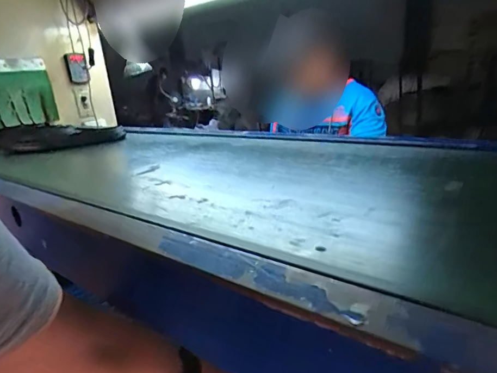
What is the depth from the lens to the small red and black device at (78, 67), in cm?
136.8
